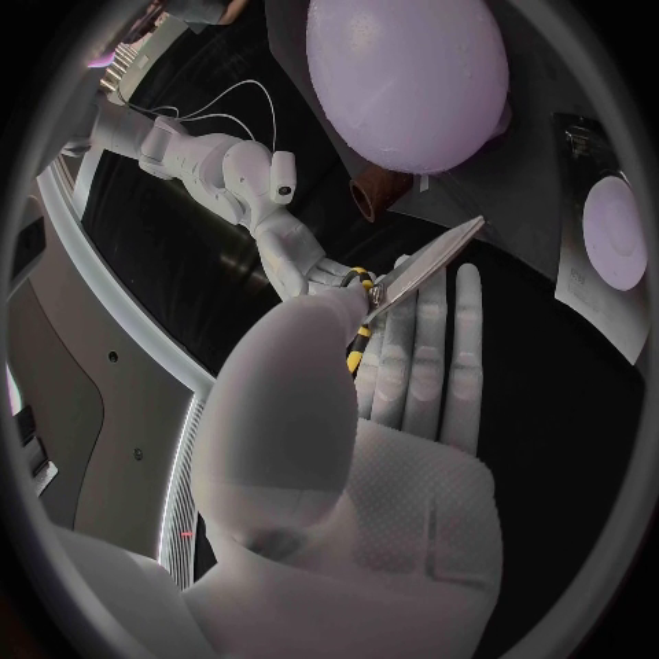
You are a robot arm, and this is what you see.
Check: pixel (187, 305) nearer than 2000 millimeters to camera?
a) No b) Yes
b)
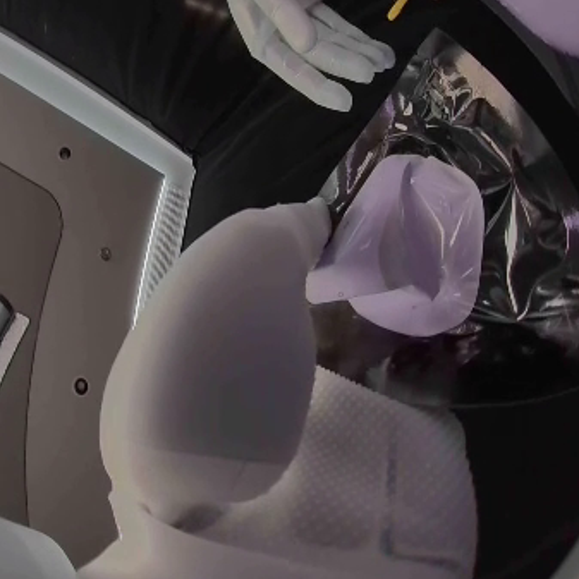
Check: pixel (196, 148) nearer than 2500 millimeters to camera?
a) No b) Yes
b)
